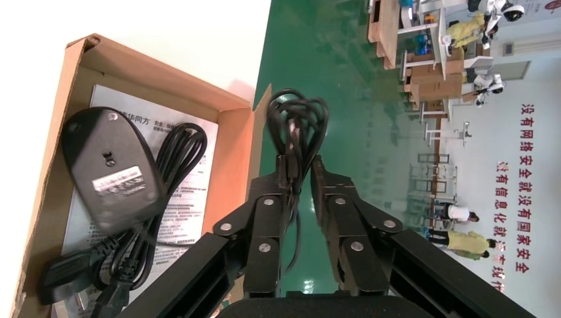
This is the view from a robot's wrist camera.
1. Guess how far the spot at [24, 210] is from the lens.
Its depth is about 8.0 inches.
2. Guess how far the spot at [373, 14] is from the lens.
Its depth is about 121.9 inches.
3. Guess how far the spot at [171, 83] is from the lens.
Its depth is about 10.5 inches.
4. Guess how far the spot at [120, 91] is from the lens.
Its depth is about 10.0 inches.
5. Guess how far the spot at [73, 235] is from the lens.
Its depth is about 9.0 inches.
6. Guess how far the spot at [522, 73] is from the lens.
Its depth is about 230.3 inches.
